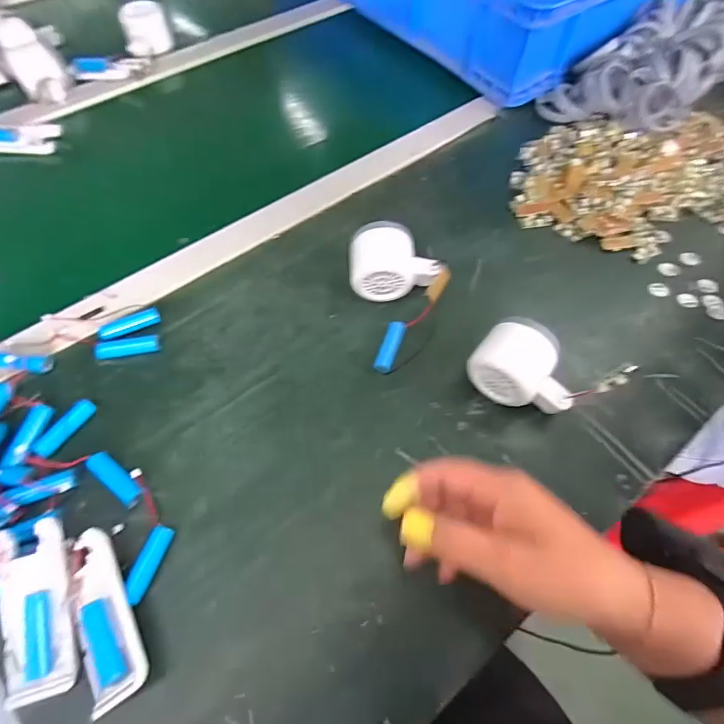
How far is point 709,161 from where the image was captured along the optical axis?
0.51 m

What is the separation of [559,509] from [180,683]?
26.4 centimetres

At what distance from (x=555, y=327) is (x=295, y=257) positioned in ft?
0.86

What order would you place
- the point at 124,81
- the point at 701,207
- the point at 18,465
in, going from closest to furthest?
the point at 18,465 → the point at 701,207 → the point at 124,81

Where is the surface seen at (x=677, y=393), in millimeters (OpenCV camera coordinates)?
(275, 28, 379)

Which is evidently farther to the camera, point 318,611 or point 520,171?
point 520,171

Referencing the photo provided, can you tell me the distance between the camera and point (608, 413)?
0.38m

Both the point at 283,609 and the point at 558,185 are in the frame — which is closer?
the point at 283,609

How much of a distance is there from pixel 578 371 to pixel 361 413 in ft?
0.66

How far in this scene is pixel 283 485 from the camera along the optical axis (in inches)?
13.48

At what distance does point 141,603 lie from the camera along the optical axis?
0.30 metres

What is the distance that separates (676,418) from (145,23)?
0.79 m

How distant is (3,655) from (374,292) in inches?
14.61

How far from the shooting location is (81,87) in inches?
22.20

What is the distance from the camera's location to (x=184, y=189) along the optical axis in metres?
0.80

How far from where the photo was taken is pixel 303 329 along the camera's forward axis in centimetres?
40.7

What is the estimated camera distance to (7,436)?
0.35m

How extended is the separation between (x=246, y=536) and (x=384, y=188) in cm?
39.6

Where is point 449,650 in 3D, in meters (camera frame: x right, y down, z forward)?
(0.059, 0.193, 0.290)

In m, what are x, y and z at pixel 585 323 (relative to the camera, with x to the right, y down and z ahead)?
(0.209, -0.036, 0.406)

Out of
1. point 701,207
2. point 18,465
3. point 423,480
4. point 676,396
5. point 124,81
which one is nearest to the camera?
point 423,480

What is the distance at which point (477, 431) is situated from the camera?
36.1 centimetres

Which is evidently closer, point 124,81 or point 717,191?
point 717,191
